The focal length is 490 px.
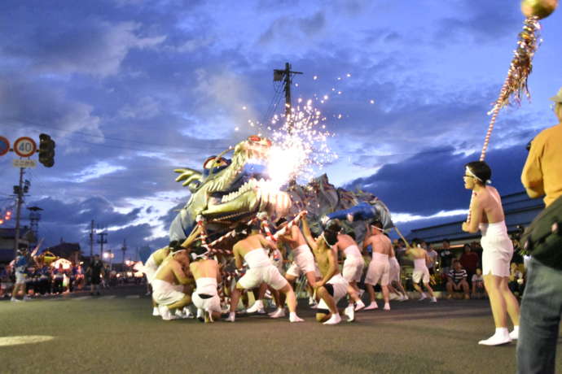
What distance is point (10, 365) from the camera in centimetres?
438

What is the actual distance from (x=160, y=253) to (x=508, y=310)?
23.4 feet

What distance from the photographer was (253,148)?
8758 mm

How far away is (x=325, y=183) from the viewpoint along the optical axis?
655 inches

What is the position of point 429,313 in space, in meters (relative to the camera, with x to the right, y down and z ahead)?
(2.61, 2.23, 8.63)

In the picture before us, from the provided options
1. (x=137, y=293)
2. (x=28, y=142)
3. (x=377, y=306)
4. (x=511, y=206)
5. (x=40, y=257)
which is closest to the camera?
(x=377, y=306)

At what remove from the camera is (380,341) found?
5.33m

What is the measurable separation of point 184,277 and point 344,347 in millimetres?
4241

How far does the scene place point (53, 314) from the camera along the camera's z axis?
404 inches

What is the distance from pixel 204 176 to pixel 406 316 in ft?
15.8

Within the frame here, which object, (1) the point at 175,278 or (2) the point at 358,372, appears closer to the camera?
(2) the point at 358,372

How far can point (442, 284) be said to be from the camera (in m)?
15.5

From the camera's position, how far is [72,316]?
31.3 feet

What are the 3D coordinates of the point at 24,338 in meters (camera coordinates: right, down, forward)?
(-3.25, 1.93, 6.23)

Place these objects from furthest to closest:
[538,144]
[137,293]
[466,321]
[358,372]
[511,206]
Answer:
[137,293]
[511,206]
[466,321]
[358,372]
[538,144]

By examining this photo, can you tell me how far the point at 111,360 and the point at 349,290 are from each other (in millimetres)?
4344

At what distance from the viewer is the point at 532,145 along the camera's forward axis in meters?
2.80

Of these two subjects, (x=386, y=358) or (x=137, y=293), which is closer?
(x=386, y=358)

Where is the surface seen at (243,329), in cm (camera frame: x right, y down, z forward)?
(-50, 194, 666)

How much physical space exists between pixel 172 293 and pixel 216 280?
3.35ft

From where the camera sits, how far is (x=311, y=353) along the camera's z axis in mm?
4633

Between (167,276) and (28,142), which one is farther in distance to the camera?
(28,142)

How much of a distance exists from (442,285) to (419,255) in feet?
11.1
